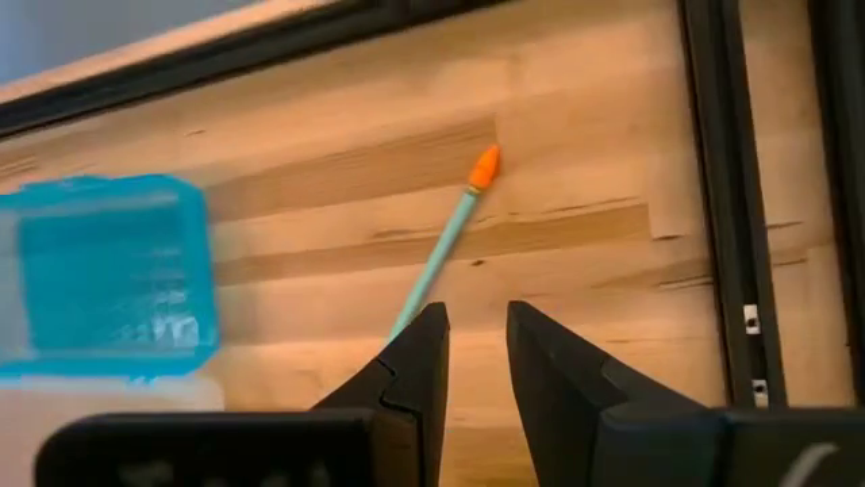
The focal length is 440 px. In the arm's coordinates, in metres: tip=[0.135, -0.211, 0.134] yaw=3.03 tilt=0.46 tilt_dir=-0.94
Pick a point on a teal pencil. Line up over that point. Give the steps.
Teal pencil: at (484, 171)
Spot straight below the gripper: (543, 271)
Gap right in the picture: about -0.034 m
Gap up in the picture: about 0.059 m
Picture right, in the arm's axes = (cos(yaw), sin(yaw)) = (cos(3.03), sin(3.03)) = (-0.994, 0.111)
Picture up, in the arm's axes = (-sin(yaw), cos(yaw)) = (-0.111, -0.994)
Move = gap right * picture right + gap up * picture up = -0.034 * (-0.994, 0.111) + 0.059 * (-0.111, -0.994) = (0.027, -0.062) m
Goal = tip + move = (0.135, -0.211) + (0.027, -0.062) = (0.162, -0.273) m
Distance to move = sqrt(0.027^2 + (-0.062)^2) = 0.068 m
Lined up before the move (within 0.02 m)? 0.068 >= 0.02, so no
